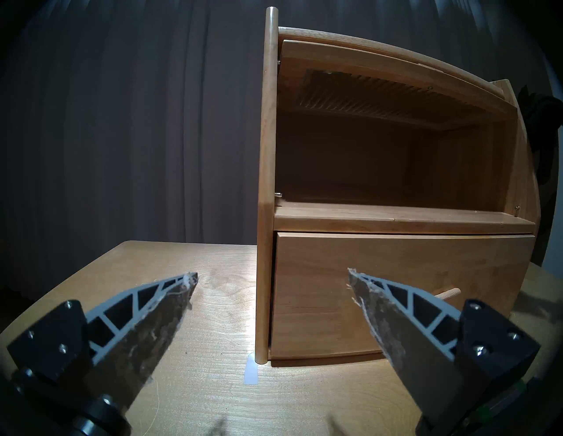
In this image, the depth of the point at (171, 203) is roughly 96.4 centimetres.
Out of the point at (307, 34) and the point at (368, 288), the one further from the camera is the point at (307, 34).
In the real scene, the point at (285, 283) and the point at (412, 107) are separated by 34.4 centimetres, point to point.
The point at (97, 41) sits 76.2 centimetres from the camera.
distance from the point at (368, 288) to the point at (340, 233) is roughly 10.7 centimetres
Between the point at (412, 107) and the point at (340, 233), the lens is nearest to the point at (340, 233).
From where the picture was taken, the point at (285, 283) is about 19.3 centimetres away.
